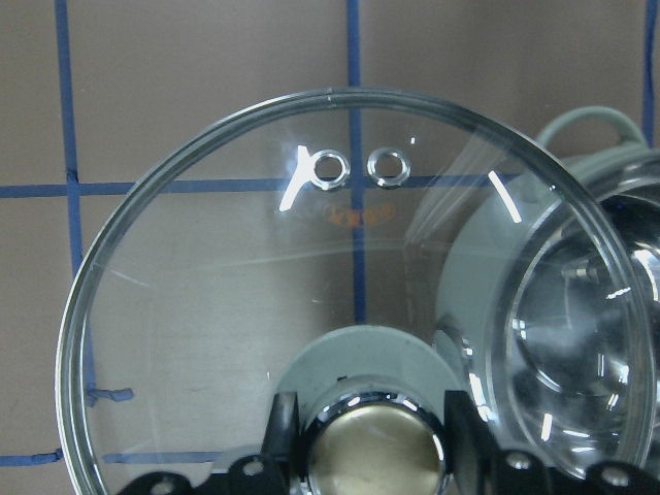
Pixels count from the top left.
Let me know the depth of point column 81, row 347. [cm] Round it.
Close to 19cm.
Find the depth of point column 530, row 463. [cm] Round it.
Around 11cm.
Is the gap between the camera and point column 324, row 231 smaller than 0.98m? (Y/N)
Y
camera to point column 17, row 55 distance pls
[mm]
About 391mm.
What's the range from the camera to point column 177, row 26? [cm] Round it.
Its depth is about 39cm.
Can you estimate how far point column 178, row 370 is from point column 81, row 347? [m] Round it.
Just about 0.23m.
